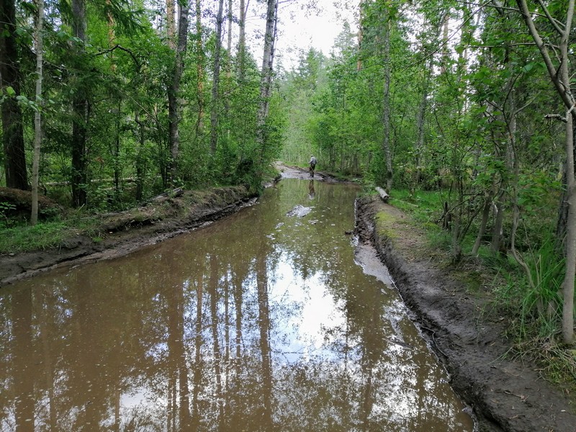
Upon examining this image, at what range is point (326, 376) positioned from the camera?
3.89 m

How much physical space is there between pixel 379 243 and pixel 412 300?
316 cm

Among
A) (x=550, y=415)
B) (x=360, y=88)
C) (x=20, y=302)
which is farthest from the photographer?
(x=360, y=88)

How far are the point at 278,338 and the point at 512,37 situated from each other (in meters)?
4.52

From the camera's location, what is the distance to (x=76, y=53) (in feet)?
25.5

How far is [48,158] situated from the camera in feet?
30.7

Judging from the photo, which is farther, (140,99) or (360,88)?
(360,88)

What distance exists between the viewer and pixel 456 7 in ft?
15.4

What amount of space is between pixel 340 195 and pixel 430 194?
5.98 meters

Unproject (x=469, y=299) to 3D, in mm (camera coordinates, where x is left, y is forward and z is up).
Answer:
(-2577, 4797, -1189)

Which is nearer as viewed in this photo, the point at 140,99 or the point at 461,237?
the point at 461,237

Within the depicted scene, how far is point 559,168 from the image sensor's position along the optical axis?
17.4 ft

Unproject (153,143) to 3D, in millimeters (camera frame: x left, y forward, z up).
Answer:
(4517, 11383, 2434)

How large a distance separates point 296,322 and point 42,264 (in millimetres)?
5099

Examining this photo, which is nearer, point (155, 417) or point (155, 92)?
point (155, 417)

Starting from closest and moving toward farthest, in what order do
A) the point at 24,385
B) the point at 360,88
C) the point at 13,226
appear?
the point at 24,385 → the point at 13,226 → the point at 360,88

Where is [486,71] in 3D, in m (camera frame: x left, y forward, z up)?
(-2.27, 3.87, 1.65)

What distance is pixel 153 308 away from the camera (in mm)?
5348

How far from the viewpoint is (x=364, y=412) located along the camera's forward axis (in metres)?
3.37

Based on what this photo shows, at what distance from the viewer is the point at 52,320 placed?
15.9 feet

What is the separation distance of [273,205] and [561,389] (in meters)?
12.7

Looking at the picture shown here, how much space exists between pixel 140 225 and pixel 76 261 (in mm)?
2080

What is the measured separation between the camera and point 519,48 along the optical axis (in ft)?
13.1
